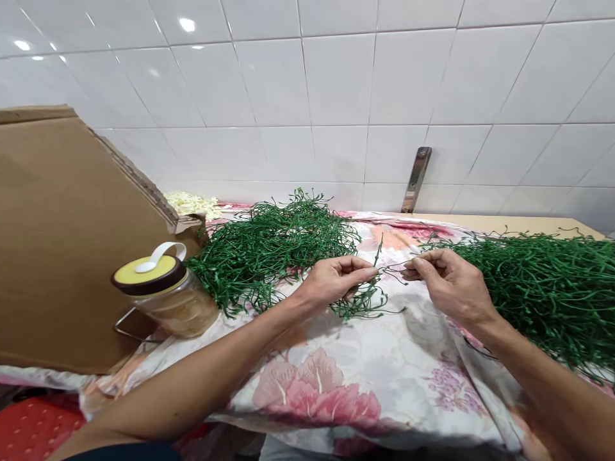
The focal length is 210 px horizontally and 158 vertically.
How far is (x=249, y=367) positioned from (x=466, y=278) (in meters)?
0.31

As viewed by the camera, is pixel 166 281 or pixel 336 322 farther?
pixel 336 322

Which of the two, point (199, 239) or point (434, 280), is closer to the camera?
point (434, 280)

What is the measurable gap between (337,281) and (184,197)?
736 millimetres

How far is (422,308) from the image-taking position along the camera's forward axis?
339 mm

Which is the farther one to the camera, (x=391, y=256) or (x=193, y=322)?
(x=391, y=256)

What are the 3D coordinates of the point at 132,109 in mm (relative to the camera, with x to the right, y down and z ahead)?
(-458, -430, 636)

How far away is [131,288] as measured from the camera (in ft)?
0.88

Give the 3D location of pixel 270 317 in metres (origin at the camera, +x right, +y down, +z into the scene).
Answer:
(-0.045, 0.145, 0.273)

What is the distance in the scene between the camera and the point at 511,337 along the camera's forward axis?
7.64 inches

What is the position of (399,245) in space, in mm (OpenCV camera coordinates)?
(236, 50, 494)

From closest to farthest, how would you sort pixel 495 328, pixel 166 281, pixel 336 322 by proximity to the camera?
pixel 495 328
pixel 166 281
pixel 336 322

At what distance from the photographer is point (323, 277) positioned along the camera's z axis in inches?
11.14

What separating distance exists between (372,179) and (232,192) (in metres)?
0.48

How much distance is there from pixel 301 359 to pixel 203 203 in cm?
67.4

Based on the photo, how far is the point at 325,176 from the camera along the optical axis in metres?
0.64

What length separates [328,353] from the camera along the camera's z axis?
30.2 centimetres

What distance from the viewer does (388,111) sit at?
0.47 meters

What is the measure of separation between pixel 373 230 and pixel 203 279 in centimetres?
41.8

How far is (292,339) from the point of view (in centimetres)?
33.3

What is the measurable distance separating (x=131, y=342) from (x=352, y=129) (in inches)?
27.79

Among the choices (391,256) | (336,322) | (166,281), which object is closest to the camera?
(166,281)

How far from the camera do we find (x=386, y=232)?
544 millimetres
